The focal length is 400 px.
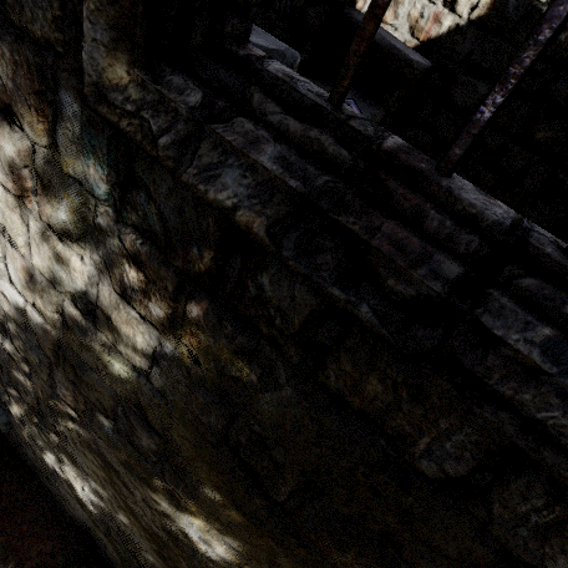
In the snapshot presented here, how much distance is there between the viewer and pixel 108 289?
1.87m

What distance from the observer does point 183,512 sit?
2.47 m

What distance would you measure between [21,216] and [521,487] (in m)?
2.44

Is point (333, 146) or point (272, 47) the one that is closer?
point (333, 146)

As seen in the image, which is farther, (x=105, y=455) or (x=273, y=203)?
(x=105, y=455)

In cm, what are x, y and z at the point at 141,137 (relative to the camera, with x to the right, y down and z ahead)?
(-45, -45, 125)

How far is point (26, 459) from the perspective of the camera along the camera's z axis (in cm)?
477

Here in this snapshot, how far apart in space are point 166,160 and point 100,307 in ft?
3.58

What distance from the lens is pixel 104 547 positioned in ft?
14.3

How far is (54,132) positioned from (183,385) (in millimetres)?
1213

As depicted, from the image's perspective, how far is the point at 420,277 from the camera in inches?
38.4

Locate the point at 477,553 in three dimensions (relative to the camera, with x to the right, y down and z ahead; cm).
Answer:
(61, 85, 124)

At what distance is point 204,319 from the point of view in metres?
1.55

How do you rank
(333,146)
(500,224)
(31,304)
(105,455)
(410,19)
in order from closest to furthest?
(500,224) < (333,146) < (31,304) < (105,455) < (410,19)

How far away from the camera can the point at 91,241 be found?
1.78 metres

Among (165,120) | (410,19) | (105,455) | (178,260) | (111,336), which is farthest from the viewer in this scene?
(410,19)

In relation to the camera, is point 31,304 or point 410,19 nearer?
point 31,304

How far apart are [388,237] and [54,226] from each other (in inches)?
65.5

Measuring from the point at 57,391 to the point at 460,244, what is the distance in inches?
121

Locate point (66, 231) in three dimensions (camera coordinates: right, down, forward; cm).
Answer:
(-105, -25, 187)

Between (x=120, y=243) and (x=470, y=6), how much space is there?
5.69 meters

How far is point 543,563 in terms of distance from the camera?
113 cm

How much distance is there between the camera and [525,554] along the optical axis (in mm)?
1157
